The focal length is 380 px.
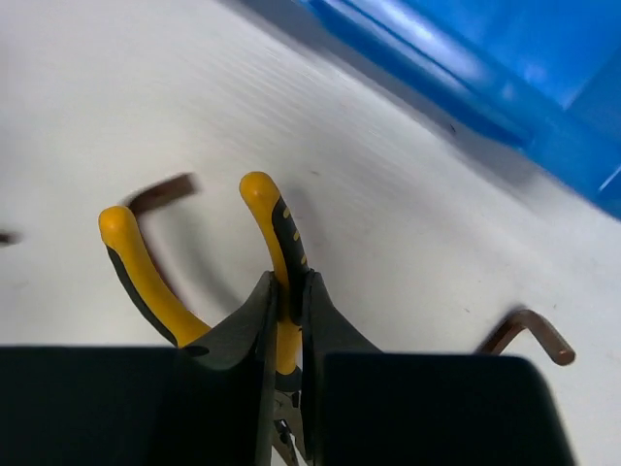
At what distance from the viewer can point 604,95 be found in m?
0.138

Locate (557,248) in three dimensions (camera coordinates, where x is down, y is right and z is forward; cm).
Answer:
(0.4, 11.6, 17.7)

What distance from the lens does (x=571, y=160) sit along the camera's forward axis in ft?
0.362

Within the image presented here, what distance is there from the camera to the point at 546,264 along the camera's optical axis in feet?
0.593

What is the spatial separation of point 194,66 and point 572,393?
25.5 cm

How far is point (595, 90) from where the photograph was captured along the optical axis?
0.470ft

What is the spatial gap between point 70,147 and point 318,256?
133mm

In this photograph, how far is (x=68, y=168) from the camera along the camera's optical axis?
0.615ft

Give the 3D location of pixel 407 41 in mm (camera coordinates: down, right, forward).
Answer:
(-56, 28, 108)

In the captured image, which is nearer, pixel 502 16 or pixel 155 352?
pixel 155 352

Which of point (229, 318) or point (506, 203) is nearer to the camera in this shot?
point (229, 318)

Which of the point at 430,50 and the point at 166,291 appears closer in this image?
the point at 430,50

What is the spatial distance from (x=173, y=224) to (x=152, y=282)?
31 millimetres

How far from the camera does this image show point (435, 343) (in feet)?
0.665

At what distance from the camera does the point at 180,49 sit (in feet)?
0.531

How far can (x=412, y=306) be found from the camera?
19.6 centimetres

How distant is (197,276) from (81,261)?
2.61 inches
